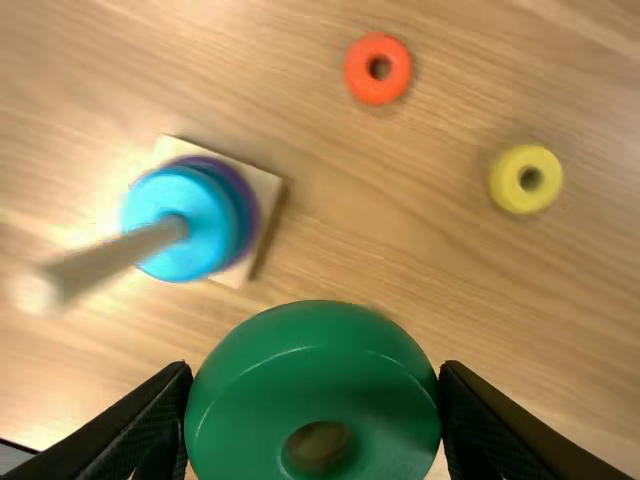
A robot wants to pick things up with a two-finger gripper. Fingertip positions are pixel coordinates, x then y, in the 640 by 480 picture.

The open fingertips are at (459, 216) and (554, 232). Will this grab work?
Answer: No

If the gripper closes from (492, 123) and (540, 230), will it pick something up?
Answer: Yes

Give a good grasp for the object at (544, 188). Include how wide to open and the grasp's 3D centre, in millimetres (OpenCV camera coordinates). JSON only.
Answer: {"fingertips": [[511, 226], [525, 131]], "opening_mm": 68, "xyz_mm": [148, -45, 279]}

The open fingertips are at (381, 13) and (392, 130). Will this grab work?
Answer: Yes

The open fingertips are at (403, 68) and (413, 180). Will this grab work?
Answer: No

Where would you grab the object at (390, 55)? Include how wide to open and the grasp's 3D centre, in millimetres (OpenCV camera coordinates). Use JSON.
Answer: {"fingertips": [[336, 43], [410, 104]], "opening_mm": 65, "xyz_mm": [41, -114, 264]}

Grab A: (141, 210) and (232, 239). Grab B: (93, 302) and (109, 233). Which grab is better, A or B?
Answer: B

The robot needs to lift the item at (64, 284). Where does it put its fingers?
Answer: [[80, 214], [132, 305]]

